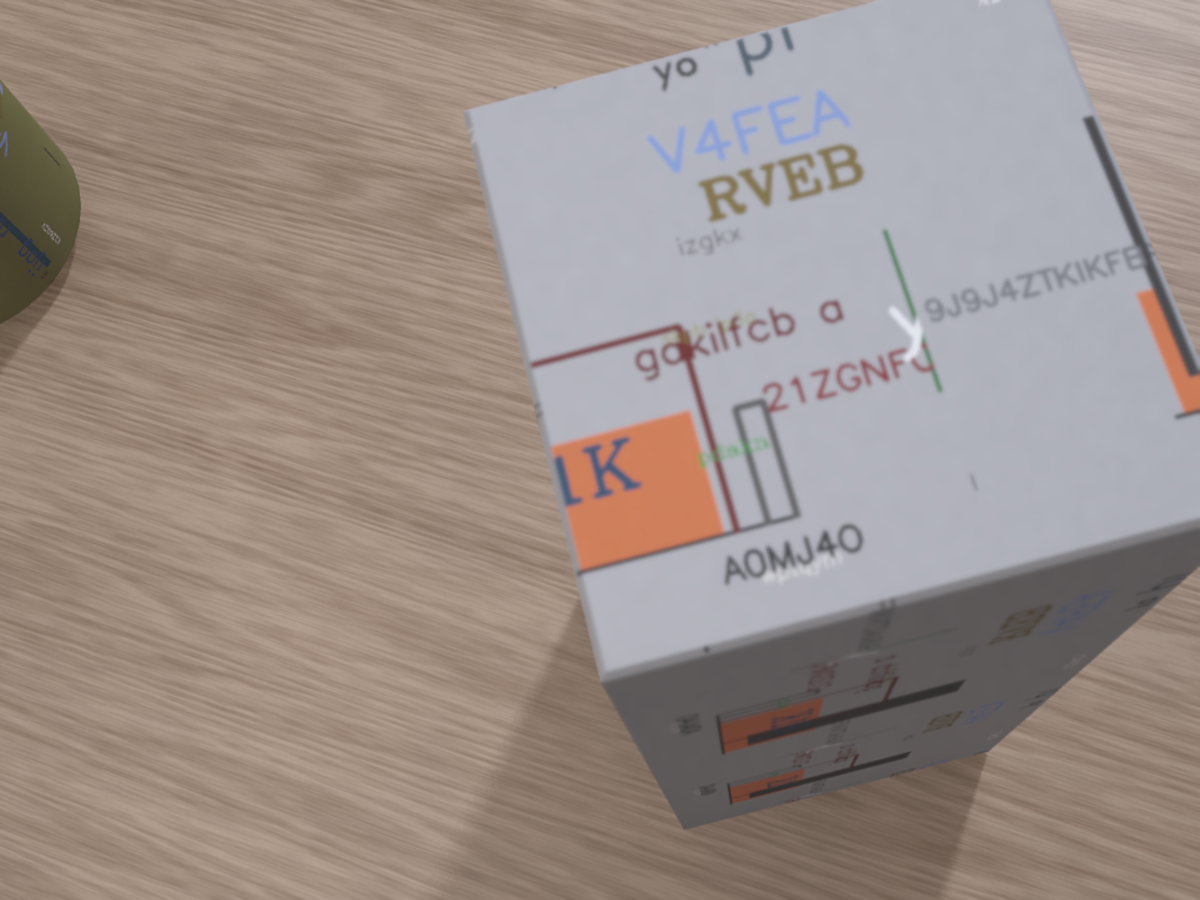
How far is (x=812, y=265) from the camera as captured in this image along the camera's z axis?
161mm

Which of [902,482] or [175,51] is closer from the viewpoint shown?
[902,482]

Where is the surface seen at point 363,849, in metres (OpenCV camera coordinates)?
(-0.053, 0.090, 0.330)

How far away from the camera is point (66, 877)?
0.335 metres

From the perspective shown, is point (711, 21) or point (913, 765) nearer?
point (913, 765)

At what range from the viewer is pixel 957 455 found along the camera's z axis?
0.501 ft

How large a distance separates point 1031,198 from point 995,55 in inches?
0.73

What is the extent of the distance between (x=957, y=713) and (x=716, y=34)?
0.213 m

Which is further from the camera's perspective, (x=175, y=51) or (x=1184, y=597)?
(x=175, y=51)

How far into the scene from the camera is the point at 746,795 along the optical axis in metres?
0.287

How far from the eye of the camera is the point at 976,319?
0.516 feet

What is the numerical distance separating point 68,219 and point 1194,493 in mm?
308

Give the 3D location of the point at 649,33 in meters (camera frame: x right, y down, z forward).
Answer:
(0.013, -0.111, 0.392)

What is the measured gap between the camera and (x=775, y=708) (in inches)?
7.59

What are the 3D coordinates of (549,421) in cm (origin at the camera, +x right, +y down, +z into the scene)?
(-0.5, -0.3, 15.8)

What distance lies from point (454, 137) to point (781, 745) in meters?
0.214

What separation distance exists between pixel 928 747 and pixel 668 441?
5.97 inches

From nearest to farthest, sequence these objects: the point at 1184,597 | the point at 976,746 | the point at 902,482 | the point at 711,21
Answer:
the point at 902,482
the point at 976,746
the point at 1184,597
the point at 711,21

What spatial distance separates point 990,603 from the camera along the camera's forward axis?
0.160 m

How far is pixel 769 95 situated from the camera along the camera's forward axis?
0.553 feet

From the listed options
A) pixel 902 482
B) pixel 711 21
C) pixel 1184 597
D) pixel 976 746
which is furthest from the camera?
pixel 711 21

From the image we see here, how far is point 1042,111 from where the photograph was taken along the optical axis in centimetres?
16.5
